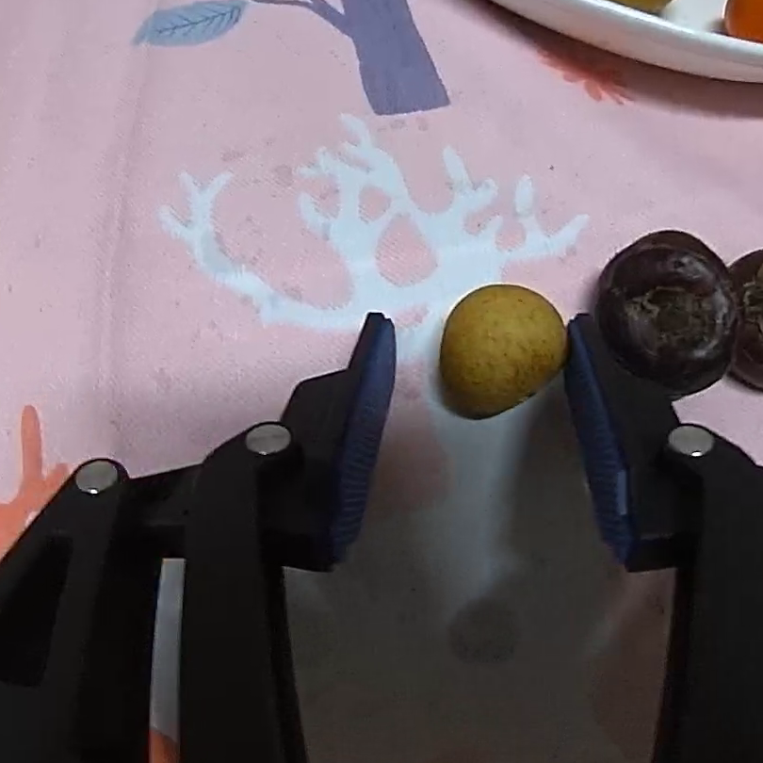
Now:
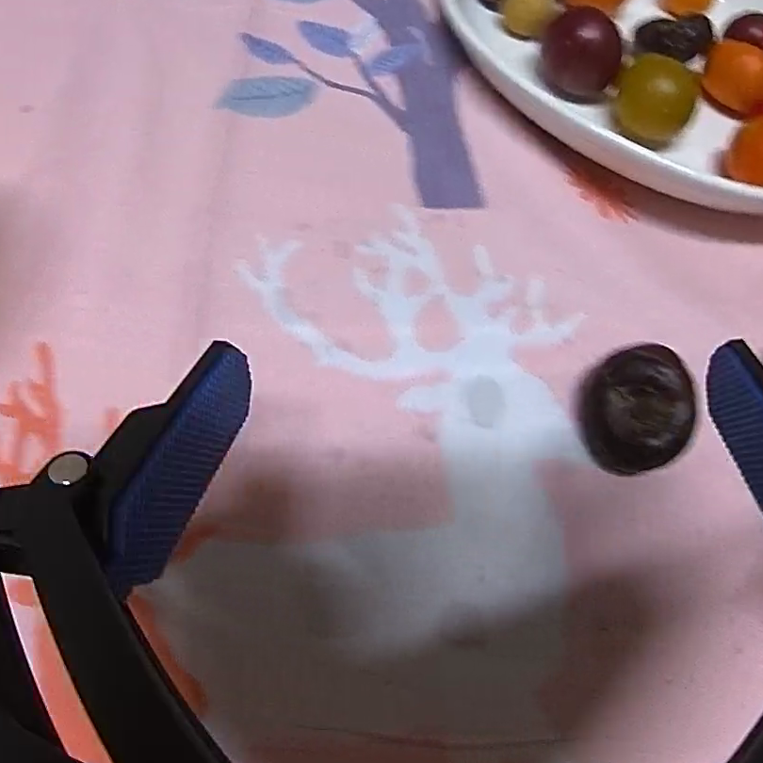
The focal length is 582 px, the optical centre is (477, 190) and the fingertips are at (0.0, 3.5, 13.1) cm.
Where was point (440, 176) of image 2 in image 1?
[394, 77]
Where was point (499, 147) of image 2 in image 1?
[461, 36]
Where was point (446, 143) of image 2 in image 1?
[399, 40]
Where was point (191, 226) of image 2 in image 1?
[106, 173]
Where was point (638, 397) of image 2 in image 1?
[664, 303]
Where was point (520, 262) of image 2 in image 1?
[500, 162]
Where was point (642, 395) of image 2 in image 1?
[668, 298]
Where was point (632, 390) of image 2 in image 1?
[654, 296]
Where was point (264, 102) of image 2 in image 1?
[186, 30]
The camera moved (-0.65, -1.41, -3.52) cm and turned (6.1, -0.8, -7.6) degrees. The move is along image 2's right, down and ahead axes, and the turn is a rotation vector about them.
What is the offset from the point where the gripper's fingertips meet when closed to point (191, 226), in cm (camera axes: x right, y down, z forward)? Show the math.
In image 1: (106, 173)
Lens distortion: too large to triangulate
Depth by eye ≈ 17.5 cm
Right of the camera ≈ -9.4 cm
Down from the camera ≈ 1.2 cm
From the fingertips = (right, down, depth) − fingertips = (-9.4, 1.2, 17.5) − (0.0, 3.5, 13.1) = (-9.4, -2.3, 4.4) cm
Would the fingertips close on that exact spot? no
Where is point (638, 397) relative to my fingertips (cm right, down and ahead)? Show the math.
In image 1: (664, 303)
Lens distortion: too large to triangulate
Depth by eye ≈ 15.0 cm
Right of the camera ≈ 4.5 cm
Down from the camera ≈ 5.8 cm
From the fingertips = (right, down, depth) − fingertips = (4.5, 5.8, 15.0) − (0.0, 3.5, 13.1) = (4.5, 2.3, 1.9) cm
Would the fingertips close on that exact spot? no
